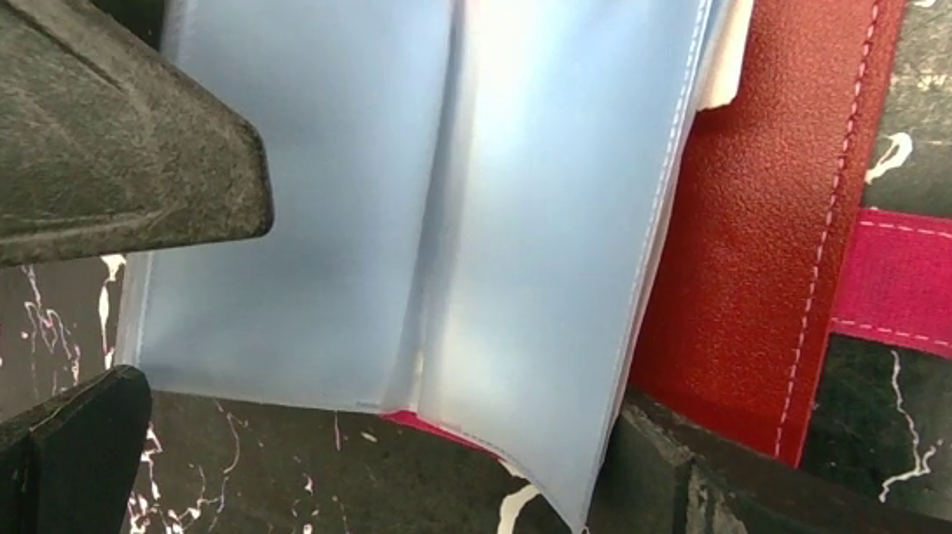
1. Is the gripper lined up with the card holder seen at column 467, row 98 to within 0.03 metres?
no
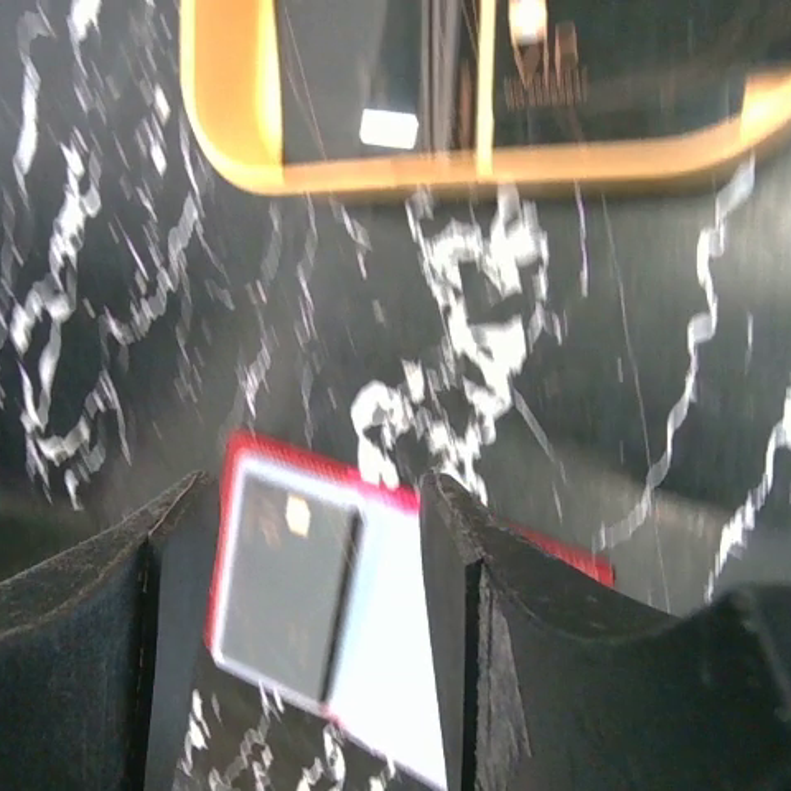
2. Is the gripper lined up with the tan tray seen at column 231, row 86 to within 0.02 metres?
no
